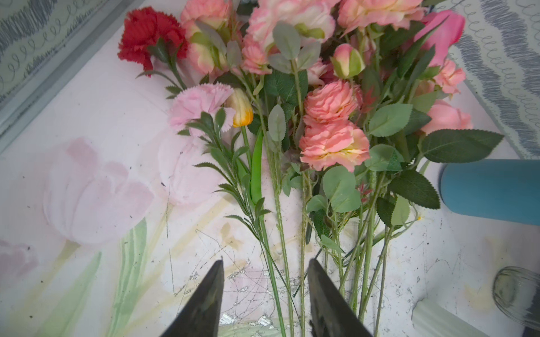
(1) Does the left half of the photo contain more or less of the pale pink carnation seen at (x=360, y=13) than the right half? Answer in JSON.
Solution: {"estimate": "less"}
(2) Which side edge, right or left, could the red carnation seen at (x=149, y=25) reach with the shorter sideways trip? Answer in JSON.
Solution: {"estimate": "left"}
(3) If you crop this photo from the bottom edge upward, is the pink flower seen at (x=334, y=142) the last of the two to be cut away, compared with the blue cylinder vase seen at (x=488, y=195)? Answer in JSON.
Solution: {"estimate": "yes"}
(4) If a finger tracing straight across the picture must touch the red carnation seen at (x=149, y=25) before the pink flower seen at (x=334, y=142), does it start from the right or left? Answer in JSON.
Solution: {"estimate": "left"}
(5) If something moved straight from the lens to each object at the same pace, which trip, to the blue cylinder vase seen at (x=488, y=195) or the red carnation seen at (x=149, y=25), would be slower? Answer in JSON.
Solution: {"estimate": "the blue cylinder vase"}
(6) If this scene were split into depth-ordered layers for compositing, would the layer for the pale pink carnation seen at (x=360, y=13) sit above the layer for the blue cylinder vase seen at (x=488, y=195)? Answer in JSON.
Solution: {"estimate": "yes"}
